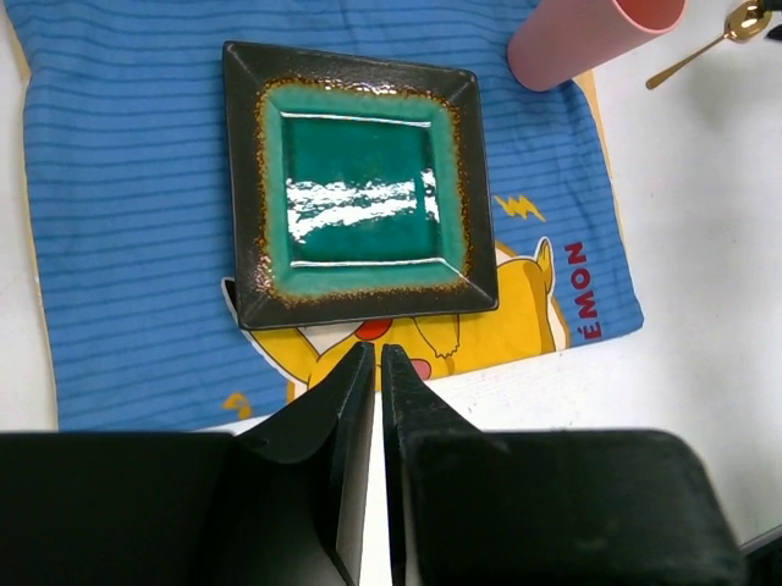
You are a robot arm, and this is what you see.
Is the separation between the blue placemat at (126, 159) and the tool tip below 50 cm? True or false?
true
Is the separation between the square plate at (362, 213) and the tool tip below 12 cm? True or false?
false
